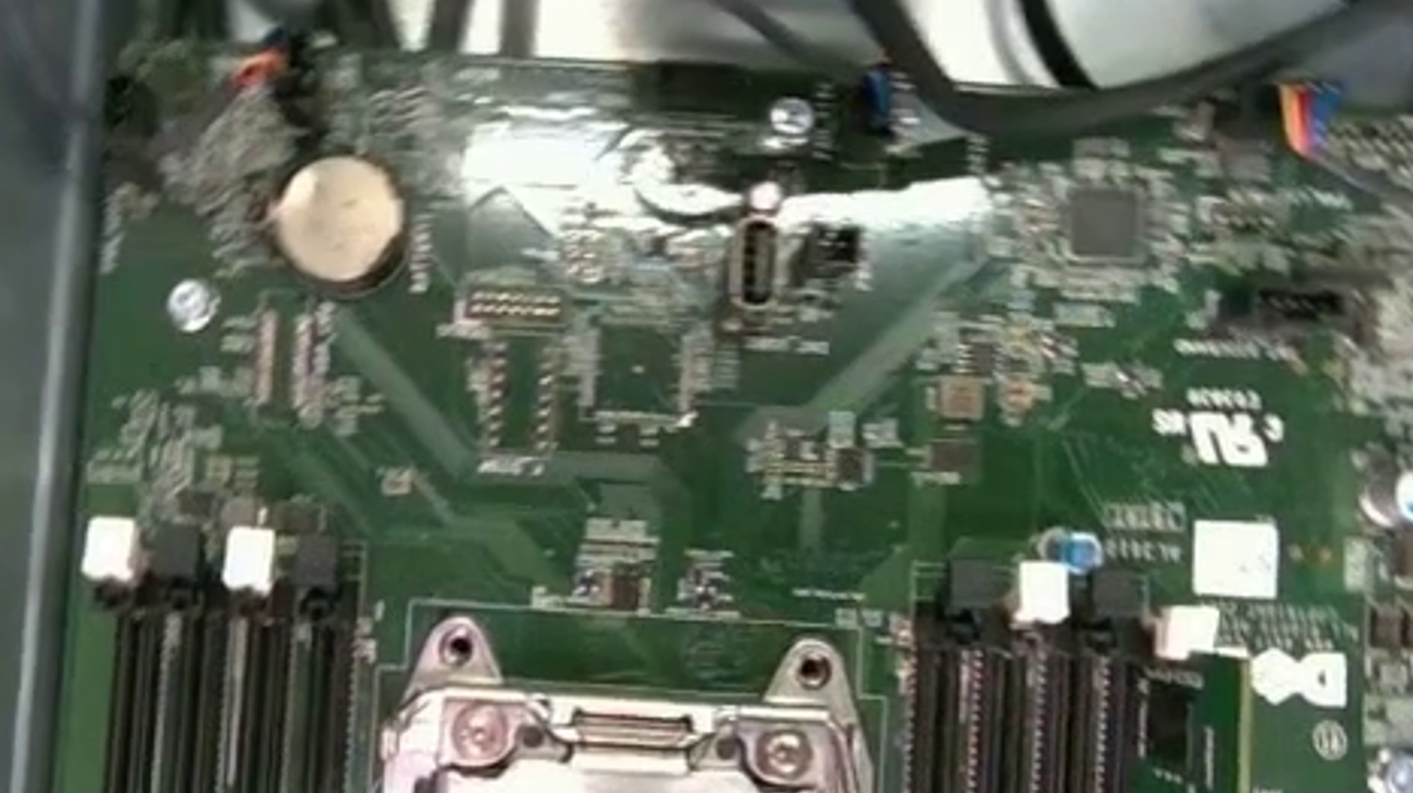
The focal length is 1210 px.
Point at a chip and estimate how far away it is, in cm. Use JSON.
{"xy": [1105, 216], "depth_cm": 19.3}
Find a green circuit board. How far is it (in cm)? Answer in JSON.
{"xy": [709, 379], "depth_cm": 19.2}
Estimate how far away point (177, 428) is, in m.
0.192
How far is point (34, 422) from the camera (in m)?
0.182
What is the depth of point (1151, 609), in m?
0.188
